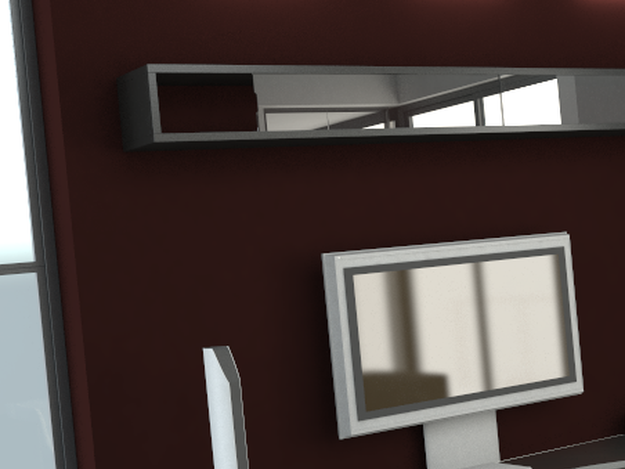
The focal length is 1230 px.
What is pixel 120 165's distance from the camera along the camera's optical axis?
16.4ft

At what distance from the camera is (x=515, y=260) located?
5.81m

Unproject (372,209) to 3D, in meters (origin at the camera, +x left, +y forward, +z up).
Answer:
(-0.28, 5.64, 0.11)

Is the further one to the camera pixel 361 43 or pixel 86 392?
pixel 361 43

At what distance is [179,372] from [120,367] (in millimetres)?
258

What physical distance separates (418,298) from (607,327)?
55.0 inches

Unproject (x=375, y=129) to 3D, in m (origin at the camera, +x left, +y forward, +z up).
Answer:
(-0.27, 5.30, 0.45)

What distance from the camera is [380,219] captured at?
5659 mm

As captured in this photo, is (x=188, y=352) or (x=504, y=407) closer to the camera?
(x=188, y=352)

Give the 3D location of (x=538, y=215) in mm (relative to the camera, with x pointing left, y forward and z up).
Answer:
(-1141, 6168, 97)

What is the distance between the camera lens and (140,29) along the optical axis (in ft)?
16.7

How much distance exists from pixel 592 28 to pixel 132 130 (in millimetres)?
2757

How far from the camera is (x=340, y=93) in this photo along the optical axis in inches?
206

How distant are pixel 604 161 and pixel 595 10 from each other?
80 cm

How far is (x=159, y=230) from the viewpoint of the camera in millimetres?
5070

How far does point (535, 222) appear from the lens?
616cm

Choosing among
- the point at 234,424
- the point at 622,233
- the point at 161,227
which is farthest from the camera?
the point at 622,233

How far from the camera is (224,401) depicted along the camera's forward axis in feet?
15.6

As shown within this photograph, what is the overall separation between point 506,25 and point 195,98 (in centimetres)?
180

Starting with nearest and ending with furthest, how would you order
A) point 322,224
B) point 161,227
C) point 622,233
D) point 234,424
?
point 234,424, point 161,227, point 322,224, point 622,233

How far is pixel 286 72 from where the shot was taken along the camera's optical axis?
200 inches

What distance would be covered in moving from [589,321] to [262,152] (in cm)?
207

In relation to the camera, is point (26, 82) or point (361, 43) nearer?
point (26, 82)
